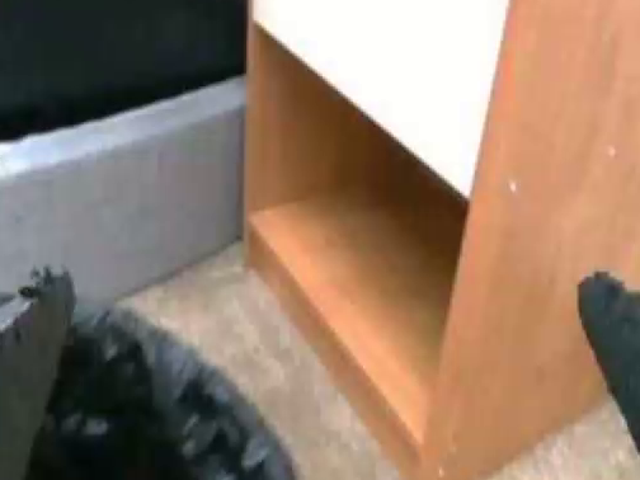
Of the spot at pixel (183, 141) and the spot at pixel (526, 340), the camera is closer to the spot at pixel (526, 340).
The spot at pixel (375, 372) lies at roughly 68.9 centimetres from the camera.
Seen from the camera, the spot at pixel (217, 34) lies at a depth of 82.2 centimetres.
